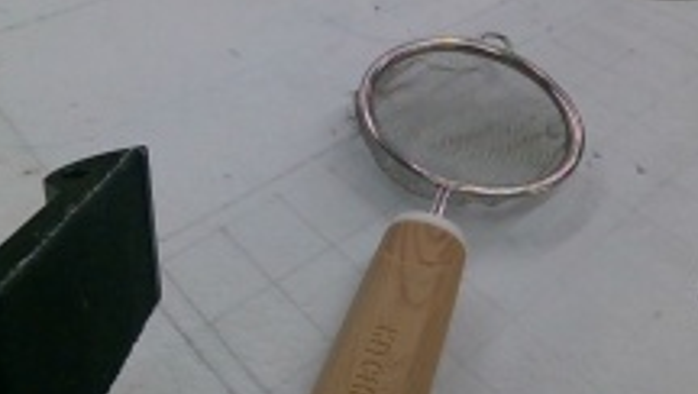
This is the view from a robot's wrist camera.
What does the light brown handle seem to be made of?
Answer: Wood
How far does pixel (428, 127) lie from the point of view of this shot, in inches? Roughly is fine. Format: JSON
Answer: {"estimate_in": 9}
Work out whether the strainer located at (470, 124) or pixel (641, 366) is the more distant one. Format: JSON
Answer: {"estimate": "strainer located at (470, 124)"}
The white gridded worktop located at (4, 37) nearer to the lens than pixel (69, 318)? Format: JSON
Answer: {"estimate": false}
What distance is pixel (40, 311) from the camera at, in inches? Roughly is fine. Format: JSON
Answer: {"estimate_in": 3}
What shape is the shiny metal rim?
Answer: Round
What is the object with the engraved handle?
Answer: A mesh strainer
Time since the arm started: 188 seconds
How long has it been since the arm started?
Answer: It has been 188 seconds since the arm started.
